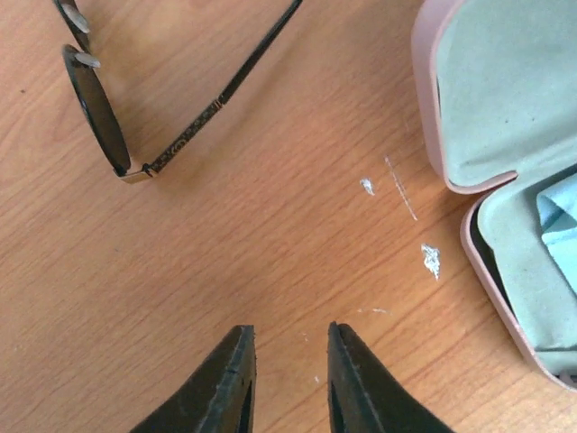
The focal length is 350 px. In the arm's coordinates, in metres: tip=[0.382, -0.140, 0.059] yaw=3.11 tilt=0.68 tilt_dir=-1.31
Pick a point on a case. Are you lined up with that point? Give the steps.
Case: at (496, 60)
Going straight down, the gripper lands at: (319, 329)
Offset right in the picture ≈ 0.068 m
Offset up in the picture ≈ 0.092 m
Picture right, in the arm's axes = (cos(yaw), sin(yaw)) = (cos(3.11), sin(3.11)) = (-1.000, 0.032)
Picture up, in the arm's axes = (-sin(yaw), cos(yaw)) = (-0.032, -1.000)
Move = offset right × picture right + offset up × picture up = 0.068 × (-1.000, 0.032) + 0.092 × (-0.032, -1.000) = (-0.071, -0.090) m
Target = tip + move = (0.382, -0.140) + (-0.071, -0.090) = (0.311, -0.230) m
Length of the move = √((-0.071)² + (-0.090)²) = 0.115 m
Lined up (within 0.02 m)? 0.115 ≥ 0.02, so no
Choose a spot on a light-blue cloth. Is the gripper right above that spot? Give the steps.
Light-blue cloth: at (557, 200)
Going straight down, the gripper lands at: (319, 329)
Offset right in the picture ≈ 0.083 m
Offset up in the picture ≈ 0.043 m
Picture right, in the arm's axes = (cos(yaw), sin(yaw)) = (cos(3.11), sin(3.11)) = (-1.000, 0.032)
Picture up, in the arm's axes = (-sin(yaw), cos(yaw)) = (-0.032, -1.000)
Move = offset right × picture right + offset up × picture up = 0.083 × (-1.000, 0.032) + 0.043 × (-0.032, -1.000) = (-0.084, -0.040) m
Target = tip + move = (0.382, -0.140) + (-0.084, -0.040) = (0.298, -0.180) m
Length of the move = √((-0.084)² + (-0.040)²) = 0.093 m
Lined up (within 0.02 m)? 0.093 ≥ 0.02, so no
